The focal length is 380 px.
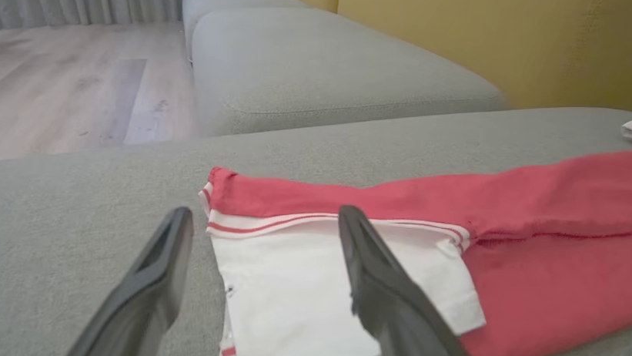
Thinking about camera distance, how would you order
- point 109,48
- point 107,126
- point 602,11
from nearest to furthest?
point 602,11
point 107,126
point 109,48

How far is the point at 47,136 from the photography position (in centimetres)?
118.6

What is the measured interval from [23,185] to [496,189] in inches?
15.15

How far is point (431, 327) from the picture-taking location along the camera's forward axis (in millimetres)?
71

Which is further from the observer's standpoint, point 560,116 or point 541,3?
point 541,3

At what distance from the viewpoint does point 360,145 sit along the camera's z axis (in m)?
0.393

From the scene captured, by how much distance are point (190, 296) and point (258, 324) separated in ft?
0.168

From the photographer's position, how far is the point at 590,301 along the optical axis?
222mm

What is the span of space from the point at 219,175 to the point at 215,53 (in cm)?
69.8

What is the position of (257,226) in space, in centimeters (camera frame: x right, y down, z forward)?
(-3.8, 3.1, 23.8)

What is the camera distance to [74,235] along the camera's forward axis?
9.43 inches

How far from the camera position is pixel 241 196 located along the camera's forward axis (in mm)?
253

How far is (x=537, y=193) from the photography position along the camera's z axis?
0.281 metres

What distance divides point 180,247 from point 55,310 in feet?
0.529

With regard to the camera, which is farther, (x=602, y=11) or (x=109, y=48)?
(x=109, y=48)

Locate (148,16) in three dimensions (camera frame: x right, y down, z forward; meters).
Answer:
(-1.474, -1.435, 3.173)

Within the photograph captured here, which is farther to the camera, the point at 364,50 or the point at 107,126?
the point at 107,126

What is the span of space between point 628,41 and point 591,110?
0.204 meters

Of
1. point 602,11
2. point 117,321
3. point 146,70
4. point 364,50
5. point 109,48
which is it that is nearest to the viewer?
point 117,321

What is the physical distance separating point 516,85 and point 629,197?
1.720 ft

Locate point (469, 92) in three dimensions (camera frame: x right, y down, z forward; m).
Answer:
(0.270, -0.153, 0.714)

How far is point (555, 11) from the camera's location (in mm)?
697

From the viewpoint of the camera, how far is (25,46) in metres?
2.289
